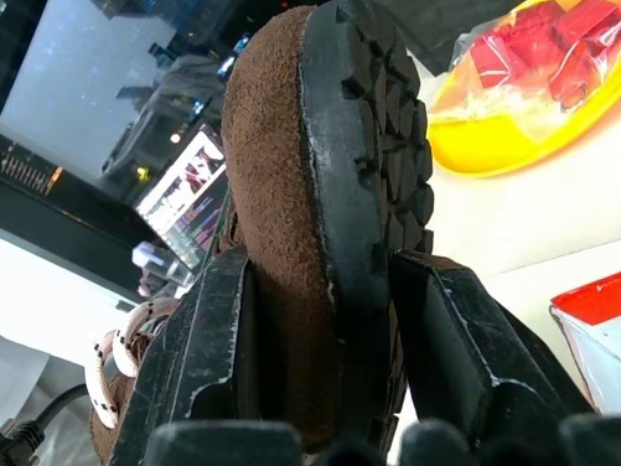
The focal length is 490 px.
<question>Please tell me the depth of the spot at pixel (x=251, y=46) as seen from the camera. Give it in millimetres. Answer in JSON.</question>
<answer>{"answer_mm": 100}</answer>
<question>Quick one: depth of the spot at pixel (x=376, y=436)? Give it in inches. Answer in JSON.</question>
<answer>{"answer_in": 3.5}</answer>
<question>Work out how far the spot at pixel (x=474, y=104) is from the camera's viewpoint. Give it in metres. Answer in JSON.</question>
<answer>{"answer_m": 0.408}</answer>
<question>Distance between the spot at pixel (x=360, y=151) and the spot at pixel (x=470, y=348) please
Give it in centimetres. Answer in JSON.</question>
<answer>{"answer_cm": 3.7}</answer>
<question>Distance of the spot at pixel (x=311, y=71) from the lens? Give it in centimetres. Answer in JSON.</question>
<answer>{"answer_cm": 9.1}</answer>
